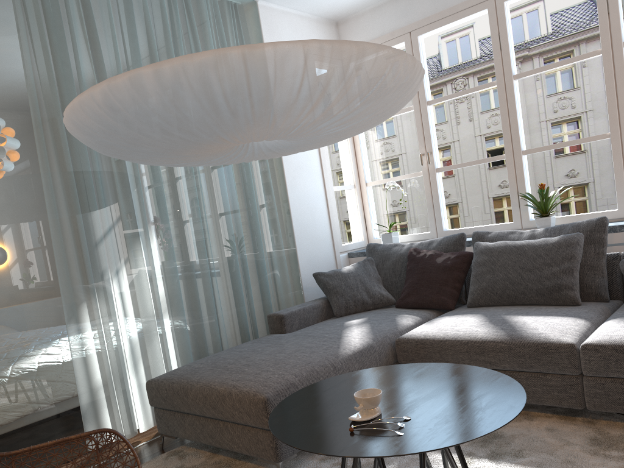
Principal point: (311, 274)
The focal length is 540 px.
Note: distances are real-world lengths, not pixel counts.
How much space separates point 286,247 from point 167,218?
1.04 metres

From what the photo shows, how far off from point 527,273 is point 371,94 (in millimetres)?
1732

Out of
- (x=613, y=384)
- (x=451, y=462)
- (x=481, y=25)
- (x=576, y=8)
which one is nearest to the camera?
(x=451, y=462)

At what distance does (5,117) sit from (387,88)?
1927mm

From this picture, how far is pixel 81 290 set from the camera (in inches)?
114

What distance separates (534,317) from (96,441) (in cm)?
217

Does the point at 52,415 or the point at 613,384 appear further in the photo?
the point at 52,415

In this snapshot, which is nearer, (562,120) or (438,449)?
(438,449)

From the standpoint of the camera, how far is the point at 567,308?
9.54 ft

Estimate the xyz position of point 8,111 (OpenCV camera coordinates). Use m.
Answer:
(-1.50, -0.81, 2.67)

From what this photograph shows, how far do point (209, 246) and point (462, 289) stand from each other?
1706 mm

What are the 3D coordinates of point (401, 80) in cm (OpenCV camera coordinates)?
(32, -70, 194)

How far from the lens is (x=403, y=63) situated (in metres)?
1.87

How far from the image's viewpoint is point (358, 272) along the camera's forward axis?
12.8 ft

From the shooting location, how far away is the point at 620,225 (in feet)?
10.7

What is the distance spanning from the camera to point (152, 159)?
224 centimetres

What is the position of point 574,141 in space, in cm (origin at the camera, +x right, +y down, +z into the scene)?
(177, -90, 363)

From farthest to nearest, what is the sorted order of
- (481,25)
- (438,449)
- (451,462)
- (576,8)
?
(481,25) → (576,8) → (451,462) → (438,449)

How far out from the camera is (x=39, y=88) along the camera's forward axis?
278 centimetres

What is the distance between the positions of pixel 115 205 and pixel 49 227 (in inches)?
15.6

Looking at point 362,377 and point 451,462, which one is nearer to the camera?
point 451,462

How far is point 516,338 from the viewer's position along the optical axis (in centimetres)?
258

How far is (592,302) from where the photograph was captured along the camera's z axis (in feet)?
9.88
